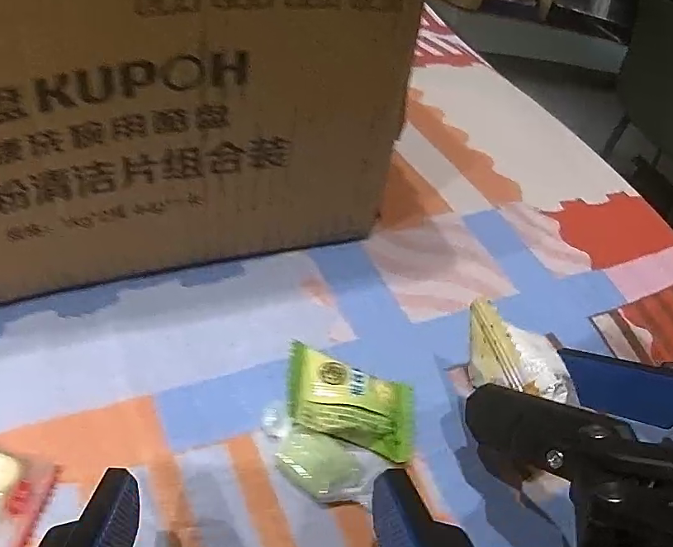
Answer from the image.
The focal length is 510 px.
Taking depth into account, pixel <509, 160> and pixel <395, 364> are 19.2 cm apart.
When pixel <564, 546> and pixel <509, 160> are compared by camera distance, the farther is pixel <509, 160>.
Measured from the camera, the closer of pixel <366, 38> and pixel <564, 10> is pixel <366, 38>.
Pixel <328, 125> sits 17.6 cm from the camera.
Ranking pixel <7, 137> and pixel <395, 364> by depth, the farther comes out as pixel <395, 364>.
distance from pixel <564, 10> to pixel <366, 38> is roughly 300.3 cm
